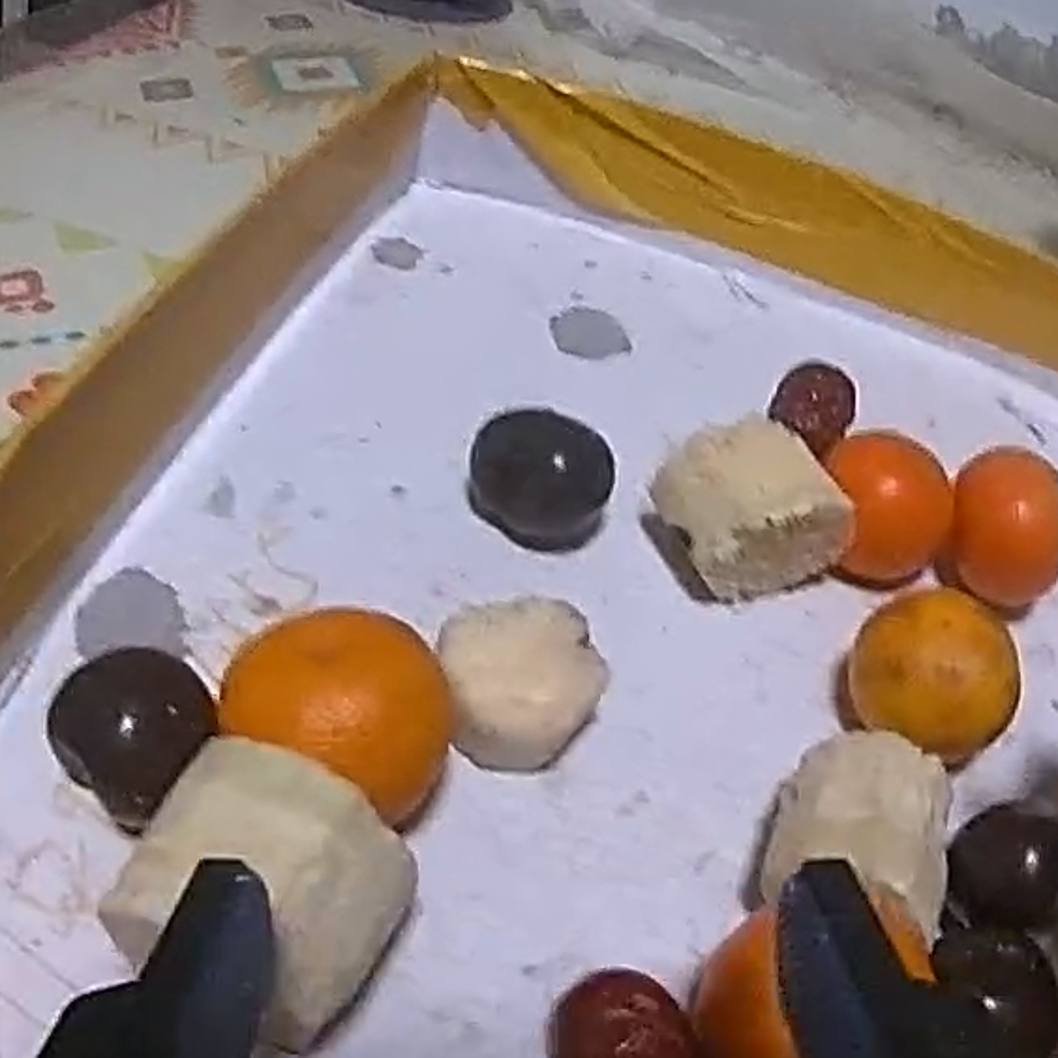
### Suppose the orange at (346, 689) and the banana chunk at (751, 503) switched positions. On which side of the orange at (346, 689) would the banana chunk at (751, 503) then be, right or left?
left

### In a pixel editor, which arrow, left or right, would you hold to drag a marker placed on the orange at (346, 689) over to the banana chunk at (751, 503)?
right

